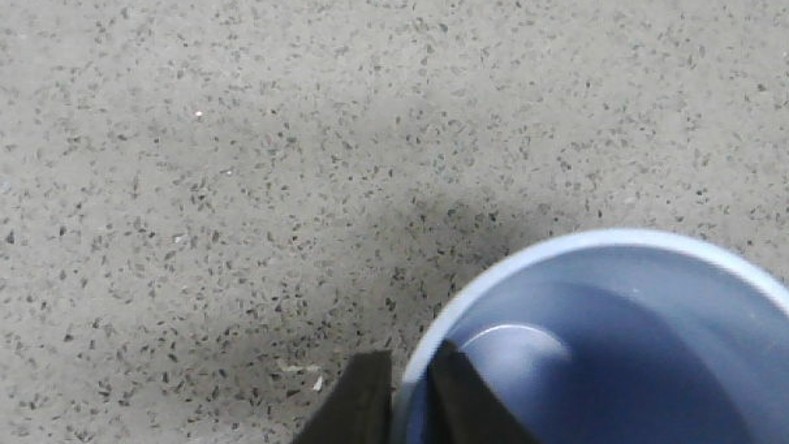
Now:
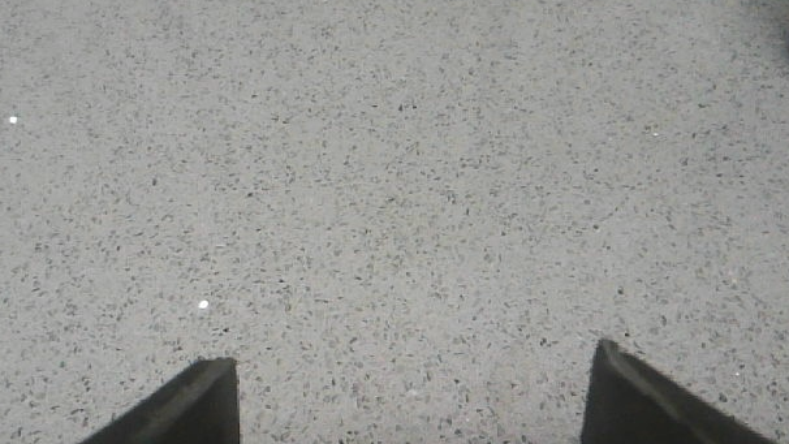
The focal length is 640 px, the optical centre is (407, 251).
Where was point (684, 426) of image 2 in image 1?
on the gripper
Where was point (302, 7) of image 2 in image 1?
[159, 128]
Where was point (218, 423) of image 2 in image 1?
on the gripper
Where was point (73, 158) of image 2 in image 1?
out of view
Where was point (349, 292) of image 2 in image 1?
out of view
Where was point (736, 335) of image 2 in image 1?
out of view
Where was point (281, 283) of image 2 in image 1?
out of view
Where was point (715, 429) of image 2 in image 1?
on the gripper
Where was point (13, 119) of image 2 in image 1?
out of view
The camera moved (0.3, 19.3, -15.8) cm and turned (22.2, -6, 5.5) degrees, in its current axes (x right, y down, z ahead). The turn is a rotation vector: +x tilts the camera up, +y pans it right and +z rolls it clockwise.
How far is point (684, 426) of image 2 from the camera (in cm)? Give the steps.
Same point in image 1: it moves with the camera, so can't triangulate
Depth by eye ≈ 8.4 cm
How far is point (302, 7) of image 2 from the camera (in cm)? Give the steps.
Same point in image 1: (159, 128)
Lens distortion: small
Without the rotation = (159, 128) rotated by (-22.2, 6, -5.5) degrees = (234, 400)
Shift in y = 400 - 7 = 393 px
Pixels from centre = 400 - 251 = 149 px
Depth = (focal length · move down - pixels from centre · move ahead) / shift = (640 · 19.3 - 149 · (-15.8)) / 393 = (12352 - (-2354.2)) / 393 = 14706.2 / 393 = 37.4 cm
